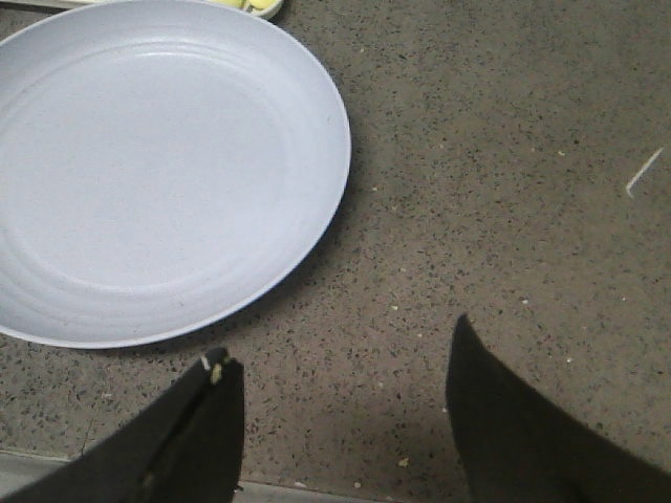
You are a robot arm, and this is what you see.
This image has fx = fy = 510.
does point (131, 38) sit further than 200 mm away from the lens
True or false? True.
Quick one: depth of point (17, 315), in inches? 9.3 in.
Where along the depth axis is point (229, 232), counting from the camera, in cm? 28.1 cm.
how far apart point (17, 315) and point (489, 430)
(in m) 0.225 m.
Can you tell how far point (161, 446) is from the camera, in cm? 7.5 cm.
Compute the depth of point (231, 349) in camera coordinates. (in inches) 9.9 in.
